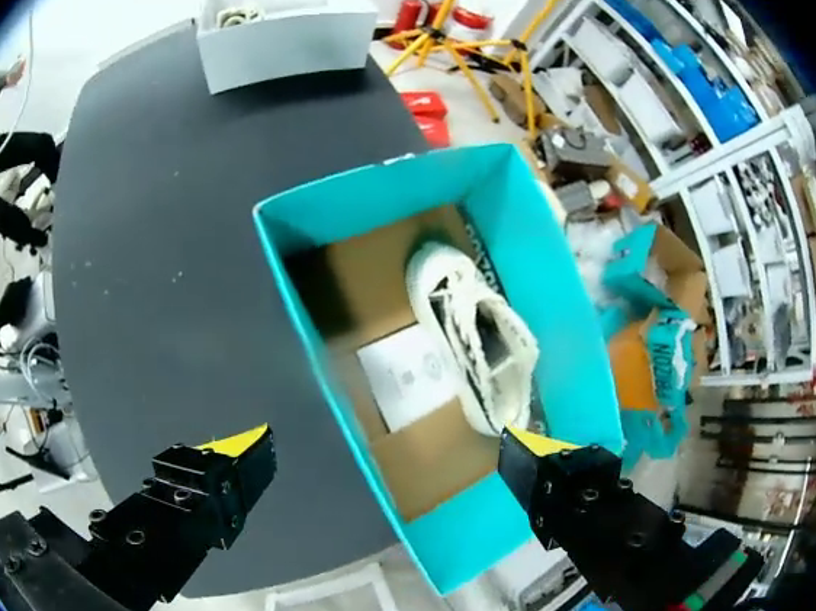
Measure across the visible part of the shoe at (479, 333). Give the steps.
Real size ≈ 8.6 cm
Edges: (449, 348), (517, 315)
Size in the image = √((517 - 449)² + (348 - 315)²) = 76 px
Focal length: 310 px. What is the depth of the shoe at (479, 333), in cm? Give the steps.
Distance = focal length × real size / size in the image = 310 × 8.6 / 76 = 35.1 cm
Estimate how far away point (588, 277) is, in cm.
122.8
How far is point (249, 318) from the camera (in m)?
0.35
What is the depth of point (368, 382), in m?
0.38
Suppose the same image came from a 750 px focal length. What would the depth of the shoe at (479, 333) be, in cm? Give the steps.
Distance = focal length × real size / size in the image = 750 × 8.6 / 76 = 84.9 cm
